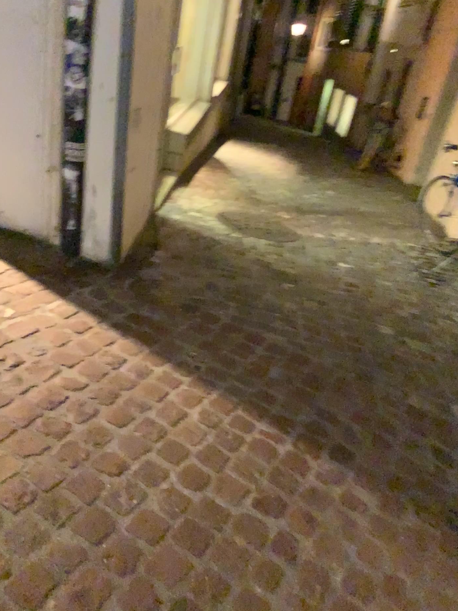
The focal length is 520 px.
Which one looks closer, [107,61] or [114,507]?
[114,507]

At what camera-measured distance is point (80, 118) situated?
2.38 m

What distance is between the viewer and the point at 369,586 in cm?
140

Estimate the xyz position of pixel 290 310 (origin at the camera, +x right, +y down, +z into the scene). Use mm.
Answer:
(321, 26, 2738)

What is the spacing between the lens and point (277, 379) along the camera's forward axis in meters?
2.12

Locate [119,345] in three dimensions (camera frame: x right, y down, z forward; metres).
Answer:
(-0.43, 0.16, 2.08)

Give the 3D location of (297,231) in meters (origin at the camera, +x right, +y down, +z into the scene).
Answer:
(0.56, -0.60, 4.26)

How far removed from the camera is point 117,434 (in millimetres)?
1659

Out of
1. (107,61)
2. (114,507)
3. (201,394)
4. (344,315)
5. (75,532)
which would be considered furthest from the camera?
(344,315)

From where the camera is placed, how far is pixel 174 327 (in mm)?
2297

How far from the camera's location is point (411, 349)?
263 cm

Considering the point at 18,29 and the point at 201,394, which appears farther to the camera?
the point at 18,29

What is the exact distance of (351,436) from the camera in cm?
191

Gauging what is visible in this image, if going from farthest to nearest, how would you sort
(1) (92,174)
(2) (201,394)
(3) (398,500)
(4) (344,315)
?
(4) (344,315), (1) (92,174), (2) (201,394), (3) (398,500)

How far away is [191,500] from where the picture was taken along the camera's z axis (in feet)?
4.95

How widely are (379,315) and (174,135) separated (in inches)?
107

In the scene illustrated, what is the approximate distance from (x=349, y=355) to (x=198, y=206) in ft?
7.42

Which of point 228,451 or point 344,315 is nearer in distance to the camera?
point 228,451

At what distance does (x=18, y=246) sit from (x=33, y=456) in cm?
142

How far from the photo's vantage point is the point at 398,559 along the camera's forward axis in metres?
1.49

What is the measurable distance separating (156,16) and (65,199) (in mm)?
941

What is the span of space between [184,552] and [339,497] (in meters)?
0.54

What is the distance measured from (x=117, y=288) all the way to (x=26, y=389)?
2.82ft
